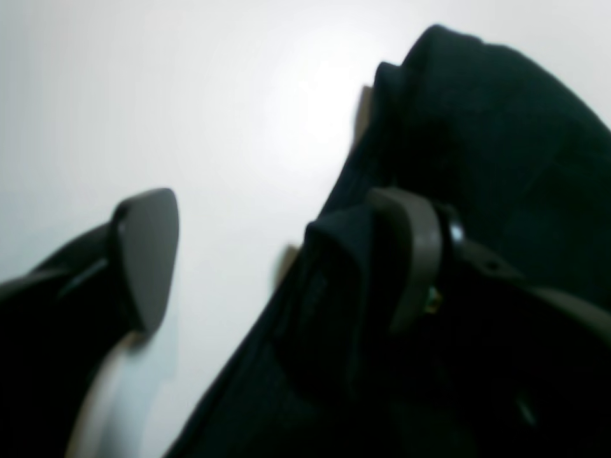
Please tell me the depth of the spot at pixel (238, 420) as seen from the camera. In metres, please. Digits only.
0.100
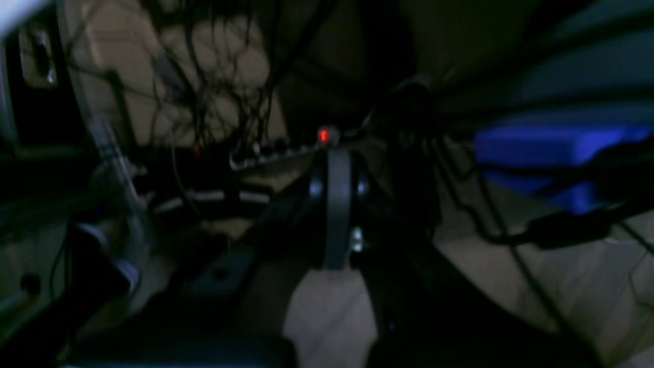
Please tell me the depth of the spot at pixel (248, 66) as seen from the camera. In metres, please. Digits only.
0.264
